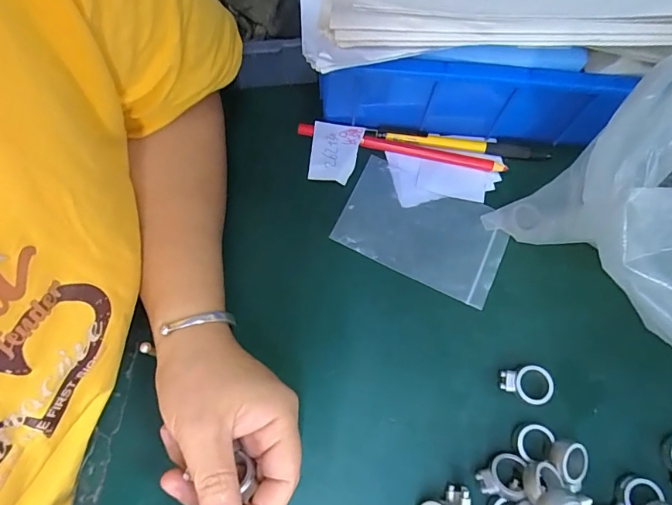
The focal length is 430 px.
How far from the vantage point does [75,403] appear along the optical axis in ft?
0.796

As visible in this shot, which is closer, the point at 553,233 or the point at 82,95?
the point at 82,95

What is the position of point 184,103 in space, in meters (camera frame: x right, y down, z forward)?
(-0.090, -0.089, 0.258)

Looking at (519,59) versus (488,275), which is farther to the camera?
(488,275)

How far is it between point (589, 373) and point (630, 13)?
0.231 metres

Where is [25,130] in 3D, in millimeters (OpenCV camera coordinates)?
(-121, -48, 169)

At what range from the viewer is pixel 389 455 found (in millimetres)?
287

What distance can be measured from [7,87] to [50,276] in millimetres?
83

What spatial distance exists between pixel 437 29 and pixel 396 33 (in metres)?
0.025

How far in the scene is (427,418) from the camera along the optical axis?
29.6 cm

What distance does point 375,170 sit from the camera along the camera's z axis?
353 millimetres

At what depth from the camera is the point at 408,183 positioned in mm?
352

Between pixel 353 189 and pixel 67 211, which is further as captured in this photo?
pixel 353 189

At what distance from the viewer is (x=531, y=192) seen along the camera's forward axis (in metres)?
0.338

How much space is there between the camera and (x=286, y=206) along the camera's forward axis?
336mm

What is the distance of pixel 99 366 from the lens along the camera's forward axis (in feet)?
0.809

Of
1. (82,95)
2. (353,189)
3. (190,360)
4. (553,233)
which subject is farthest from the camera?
(353,189)

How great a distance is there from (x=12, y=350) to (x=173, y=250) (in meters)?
0.095

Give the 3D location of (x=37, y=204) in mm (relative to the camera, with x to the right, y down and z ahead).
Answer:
(-126, -20, 183)

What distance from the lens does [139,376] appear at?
0.988 ft

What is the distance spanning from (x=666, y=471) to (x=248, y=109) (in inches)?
15.94

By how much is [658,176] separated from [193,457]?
254mm

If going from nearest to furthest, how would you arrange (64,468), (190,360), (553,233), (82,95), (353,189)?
(82,95)
(190,360)
(64,468)
(553,233)
(353,189)
